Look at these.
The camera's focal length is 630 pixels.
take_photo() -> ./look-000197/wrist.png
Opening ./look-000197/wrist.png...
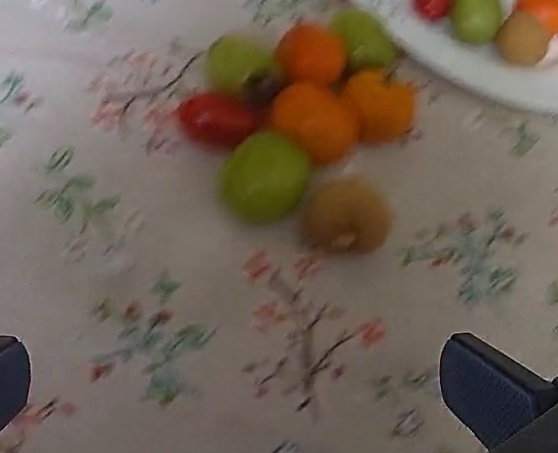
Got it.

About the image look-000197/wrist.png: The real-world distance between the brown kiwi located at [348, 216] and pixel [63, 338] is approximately 10.4 centimeters.
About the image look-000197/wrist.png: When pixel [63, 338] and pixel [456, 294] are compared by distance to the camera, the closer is pixel [63, 338].
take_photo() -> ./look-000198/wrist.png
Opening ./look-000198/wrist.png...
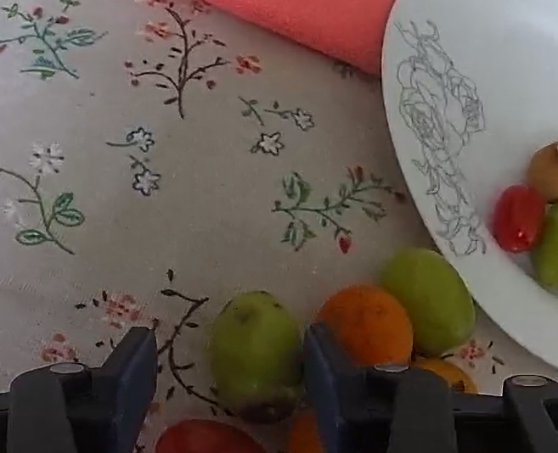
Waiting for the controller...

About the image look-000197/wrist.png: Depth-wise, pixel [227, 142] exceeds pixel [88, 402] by 4.5 centimeters.
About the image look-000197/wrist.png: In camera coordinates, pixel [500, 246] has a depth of 25.1 centimeters.
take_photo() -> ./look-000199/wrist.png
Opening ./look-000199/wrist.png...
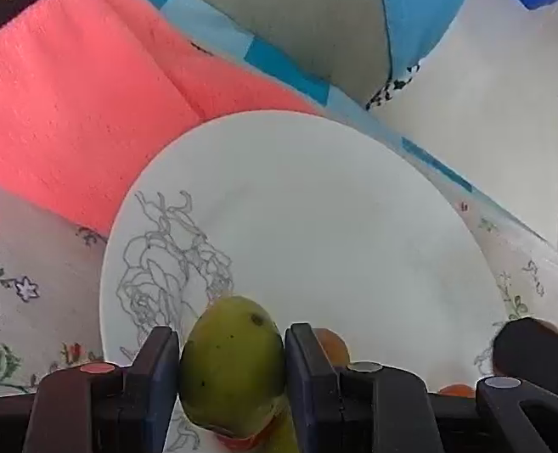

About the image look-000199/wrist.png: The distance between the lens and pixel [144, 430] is 10.0 centimeters.
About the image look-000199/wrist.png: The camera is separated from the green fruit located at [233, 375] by 13.3 centimeters.
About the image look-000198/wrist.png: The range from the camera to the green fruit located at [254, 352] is 16.6 centimeters.
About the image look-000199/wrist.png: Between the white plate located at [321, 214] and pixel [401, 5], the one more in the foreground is the white plate located at [321, 214].
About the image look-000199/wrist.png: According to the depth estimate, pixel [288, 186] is 28.4 centimeters from the camera.
